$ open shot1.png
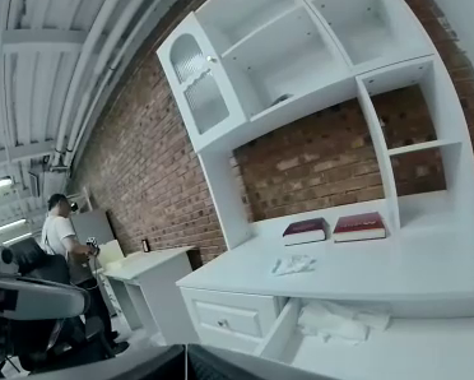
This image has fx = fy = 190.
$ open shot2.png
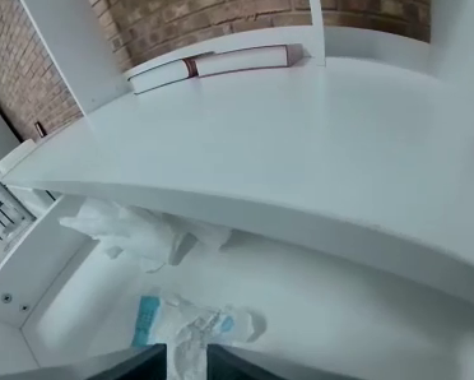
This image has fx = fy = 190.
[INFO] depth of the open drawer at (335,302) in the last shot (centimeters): 15
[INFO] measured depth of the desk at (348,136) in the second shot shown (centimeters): 10
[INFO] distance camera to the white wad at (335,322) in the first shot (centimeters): 38
